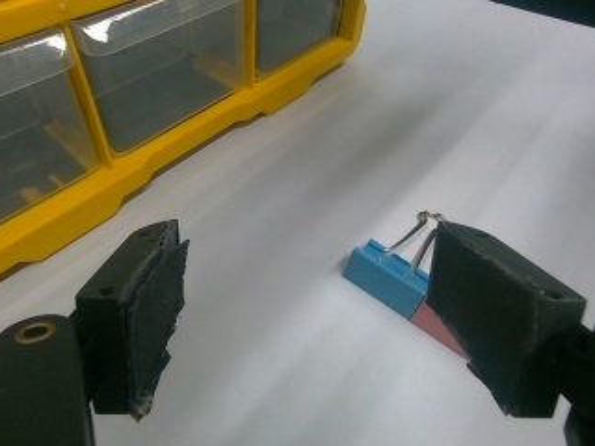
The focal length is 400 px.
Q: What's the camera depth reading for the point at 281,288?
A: Approx. 8.4 inches
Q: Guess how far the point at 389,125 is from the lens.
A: Approx. 12.7 inches
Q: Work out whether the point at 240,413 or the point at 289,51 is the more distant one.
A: The point at 289,51
